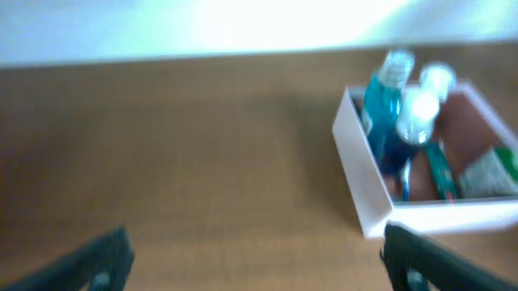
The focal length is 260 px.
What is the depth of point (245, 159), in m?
0.424
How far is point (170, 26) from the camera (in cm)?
54.6
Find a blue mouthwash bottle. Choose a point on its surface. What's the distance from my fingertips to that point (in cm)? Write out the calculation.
Where the fingertips would meet: pixel (257, 239), depth ≈ 9.5 cm
Blue mouthwash bottle: pixel (382, 101), depth ≈ 32.5 cm
Forward = object depth - fingertip depth = 32.5 - 9.5 = 23.0 cm
Right of the fingertips ≈ 15.3 cm
Down from the fingertips ≈ -8.9 cm
Distance = √(forward² + right² + down²) = √(23.0² + 15.3² + (-8.9)²) = 29.0 cm
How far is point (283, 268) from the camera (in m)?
0.326
